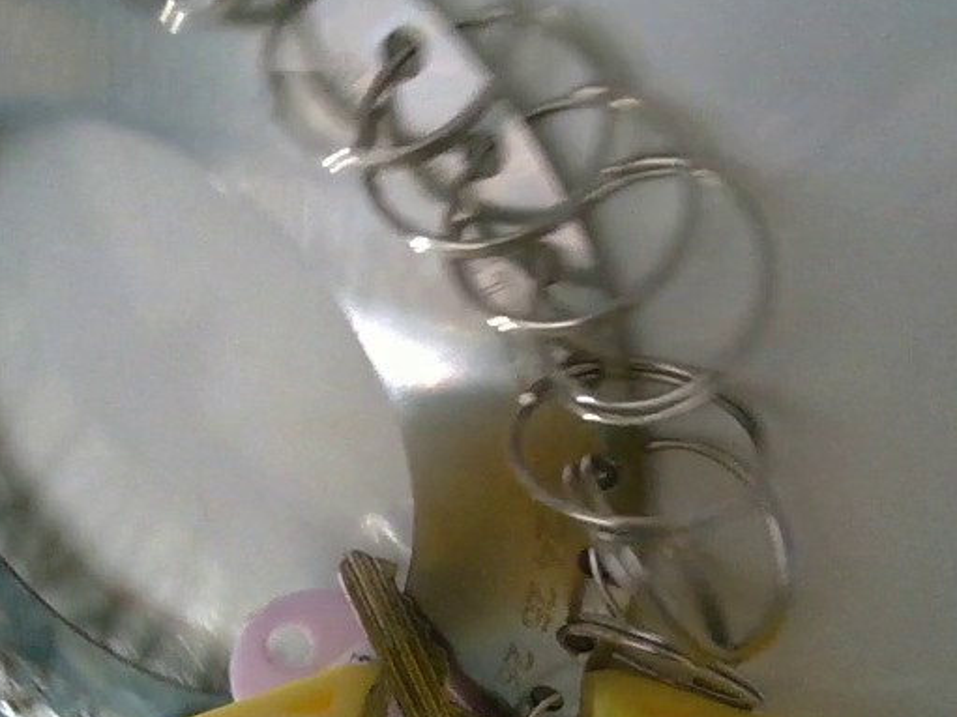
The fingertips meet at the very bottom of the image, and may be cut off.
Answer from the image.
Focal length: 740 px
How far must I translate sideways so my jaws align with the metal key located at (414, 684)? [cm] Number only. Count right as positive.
-0.9
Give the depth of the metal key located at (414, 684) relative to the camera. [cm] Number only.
9.1
